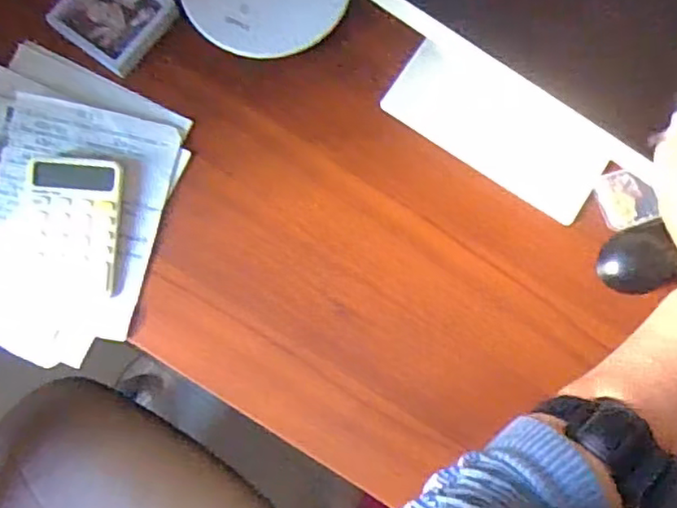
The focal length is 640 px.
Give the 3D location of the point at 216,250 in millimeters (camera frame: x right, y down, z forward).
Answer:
(-113, -4, 611)

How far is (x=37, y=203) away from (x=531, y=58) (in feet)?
1.499

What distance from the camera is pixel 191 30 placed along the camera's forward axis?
0.646 metres

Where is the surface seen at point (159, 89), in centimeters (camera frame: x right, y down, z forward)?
(-17.4, -16.2, 64.2)

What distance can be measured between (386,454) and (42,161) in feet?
1.372

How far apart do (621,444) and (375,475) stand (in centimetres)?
27.9

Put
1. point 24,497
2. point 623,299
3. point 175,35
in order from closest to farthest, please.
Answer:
point 623,299 → point 175,35 → point 24,497

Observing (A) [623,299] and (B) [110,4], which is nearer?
(A) [623,299]

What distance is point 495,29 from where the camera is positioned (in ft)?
1.693

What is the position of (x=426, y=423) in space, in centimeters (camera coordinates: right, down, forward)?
(8.1, 15.5, 58.7)

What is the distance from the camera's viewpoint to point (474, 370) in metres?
0.590

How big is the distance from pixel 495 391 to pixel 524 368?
3.4 cm

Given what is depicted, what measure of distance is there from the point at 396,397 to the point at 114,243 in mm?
297

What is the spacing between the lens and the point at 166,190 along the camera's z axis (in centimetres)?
62.7

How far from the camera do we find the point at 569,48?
499 millimetres

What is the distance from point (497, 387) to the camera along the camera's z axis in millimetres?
583

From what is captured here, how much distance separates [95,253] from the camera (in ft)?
2.009

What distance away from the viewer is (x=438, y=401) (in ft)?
1.937

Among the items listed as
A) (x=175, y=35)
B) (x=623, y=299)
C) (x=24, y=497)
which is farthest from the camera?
(x=24, y=497)

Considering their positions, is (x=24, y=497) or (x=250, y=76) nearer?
(x=250, y=76)

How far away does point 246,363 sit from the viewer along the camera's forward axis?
1.940 feet

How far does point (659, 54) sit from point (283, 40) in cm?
34.4
